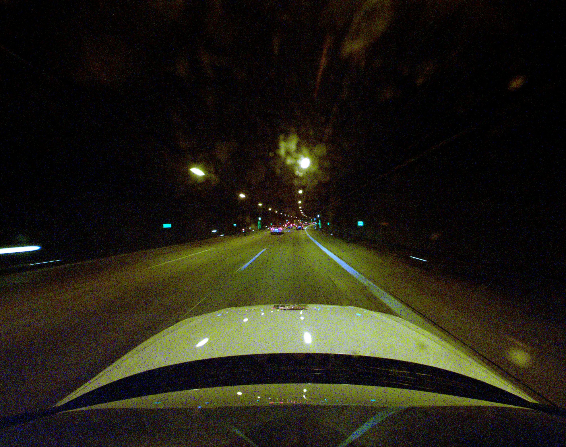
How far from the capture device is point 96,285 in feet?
18.3

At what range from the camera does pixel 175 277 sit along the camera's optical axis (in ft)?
20.7

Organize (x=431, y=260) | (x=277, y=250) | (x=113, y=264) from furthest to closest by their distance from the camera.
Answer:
(x=277, y=250) > (x=113, y=264) > (x=431, y=260)

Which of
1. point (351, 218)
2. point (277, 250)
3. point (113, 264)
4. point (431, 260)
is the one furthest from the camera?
point (351, 218)

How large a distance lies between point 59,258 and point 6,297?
6.49 metres

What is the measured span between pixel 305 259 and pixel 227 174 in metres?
9.03

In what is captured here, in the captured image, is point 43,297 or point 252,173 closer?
point 43,297

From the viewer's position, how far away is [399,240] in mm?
11187

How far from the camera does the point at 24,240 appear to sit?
869 cm

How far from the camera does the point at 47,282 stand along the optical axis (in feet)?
19.7

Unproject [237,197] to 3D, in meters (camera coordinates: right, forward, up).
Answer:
(-5.52, 26.82, 3.20)

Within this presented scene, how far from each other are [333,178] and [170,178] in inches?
491

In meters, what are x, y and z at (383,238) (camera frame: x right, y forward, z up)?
(6.25, 13.13, -0.90)

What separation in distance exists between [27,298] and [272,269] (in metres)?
5.63

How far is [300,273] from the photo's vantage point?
6.49m

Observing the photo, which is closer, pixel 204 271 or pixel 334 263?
pixel 204 271

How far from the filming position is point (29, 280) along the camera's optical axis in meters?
6.26

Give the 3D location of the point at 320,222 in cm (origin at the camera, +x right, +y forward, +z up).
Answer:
(938, 5257, 17)

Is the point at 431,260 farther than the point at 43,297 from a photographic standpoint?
Yes

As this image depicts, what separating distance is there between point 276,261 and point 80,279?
19.6 ft

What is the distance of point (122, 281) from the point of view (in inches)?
234

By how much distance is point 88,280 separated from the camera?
619 cm

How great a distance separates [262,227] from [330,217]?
31696 mm
